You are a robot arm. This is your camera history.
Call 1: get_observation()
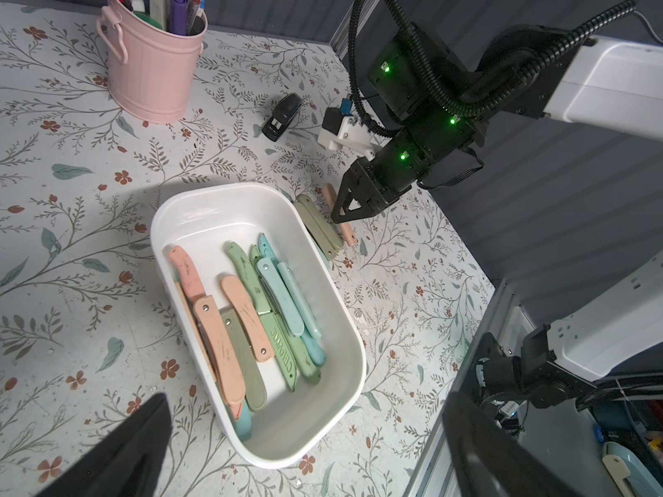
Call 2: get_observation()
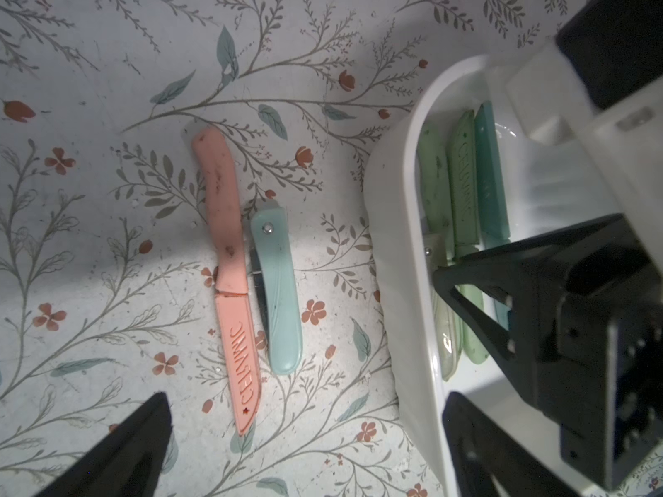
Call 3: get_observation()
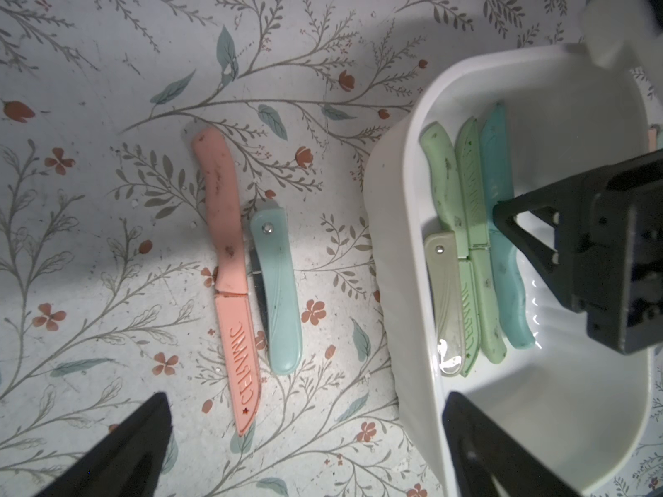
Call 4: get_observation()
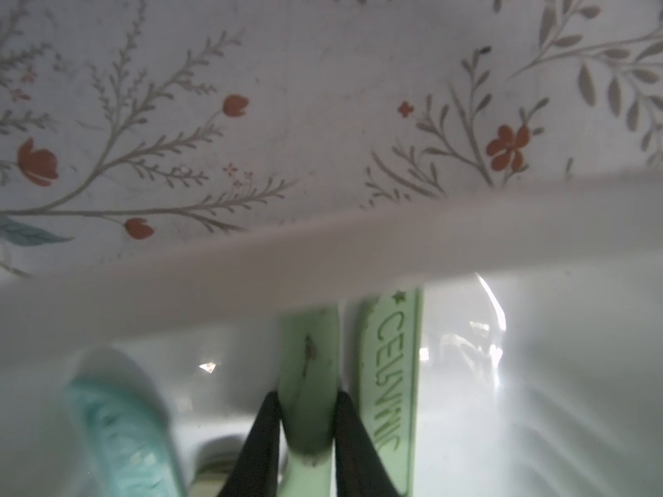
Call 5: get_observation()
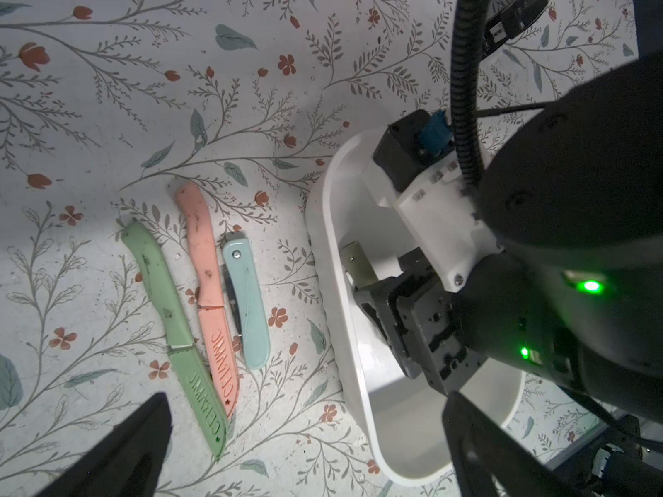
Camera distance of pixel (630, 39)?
Approx. 47.7 cm.
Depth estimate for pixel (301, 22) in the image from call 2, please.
Approx. 16.4 cm.
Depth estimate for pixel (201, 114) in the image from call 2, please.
Approx. 14.9 cm.
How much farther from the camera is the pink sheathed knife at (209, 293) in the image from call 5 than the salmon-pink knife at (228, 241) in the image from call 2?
4.7 cm.
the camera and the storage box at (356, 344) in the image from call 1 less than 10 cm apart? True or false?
False.
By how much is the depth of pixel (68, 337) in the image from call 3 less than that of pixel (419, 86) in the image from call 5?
16.1 cm.
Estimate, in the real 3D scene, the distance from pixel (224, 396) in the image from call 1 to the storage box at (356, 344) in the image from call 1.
Approx. 14.5 cm.
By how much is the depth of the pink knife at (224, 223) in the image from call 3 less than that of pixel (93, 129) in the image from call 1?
14.0 cm.
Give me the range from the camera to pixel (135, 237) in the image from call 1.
Approx. 27.3 cm.
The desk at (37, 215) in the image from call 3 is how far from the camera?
Approx. 12.6 cm.
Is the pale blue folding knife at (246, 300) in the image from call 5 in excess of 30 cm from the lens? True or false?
False.
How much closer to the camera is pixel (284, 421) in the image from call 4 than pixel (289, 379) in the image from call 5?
14.5 cm.
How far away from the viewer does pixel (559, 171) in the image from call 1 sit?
Approx. 60.5 cm.
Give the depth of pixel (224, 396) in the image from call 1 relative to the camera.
Approx. 24.2 cm.
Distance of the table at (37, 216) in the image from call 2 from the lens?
Approx. 12.6 cm.
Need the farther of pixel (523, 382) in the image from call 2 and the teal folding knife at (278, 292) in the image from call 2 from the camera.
The teal folding knife at (278, 292) in the image from call 2.
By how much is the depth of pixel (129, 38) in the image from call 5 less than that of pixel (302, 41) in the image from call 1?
47.4 cm.
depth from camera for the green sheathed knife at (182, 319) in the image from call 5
Approx. 18.9 cm.
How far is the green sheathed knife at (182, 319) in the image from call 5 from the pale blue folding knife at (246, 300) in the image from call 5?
Approx. 4.6 cm.
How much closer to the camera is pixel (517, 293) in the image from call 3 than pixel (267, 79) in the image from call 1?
29.0 cm.
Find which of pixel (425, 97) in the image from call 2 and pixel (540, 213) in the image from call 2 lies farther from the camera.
Pixel (540, 213) in the image from call 2.
